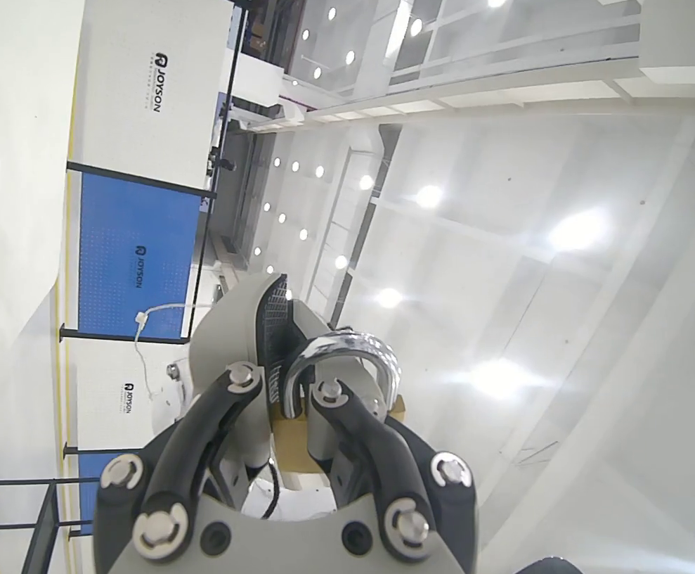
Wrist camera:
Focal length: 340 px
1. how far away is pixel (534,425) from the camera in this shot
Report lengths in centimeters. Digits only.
704
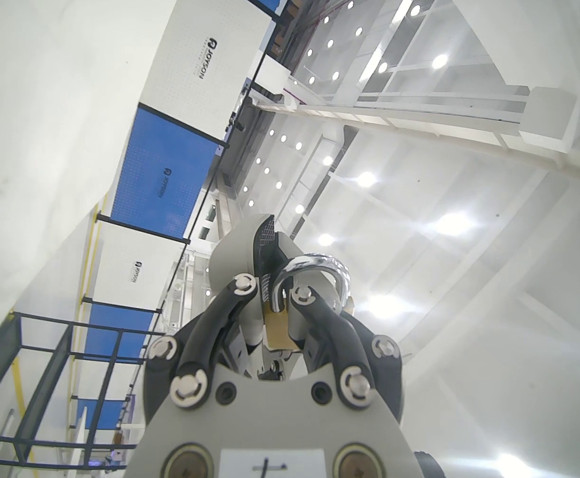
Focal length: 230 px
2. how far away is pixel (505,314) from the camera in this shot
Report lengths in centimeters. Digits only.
512
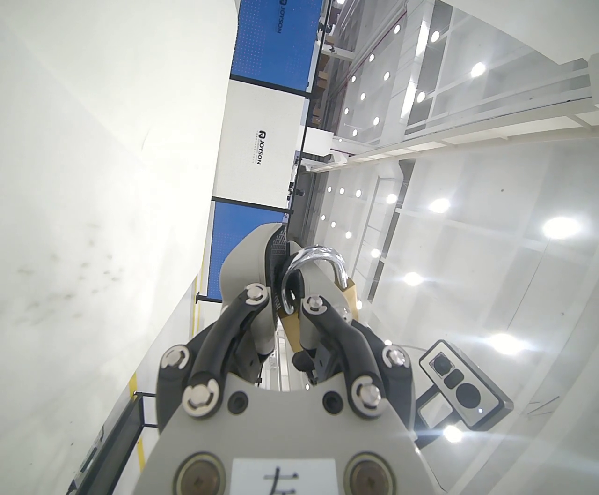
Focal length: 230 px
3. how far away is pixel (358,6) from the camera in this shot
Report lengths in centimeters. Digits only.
900
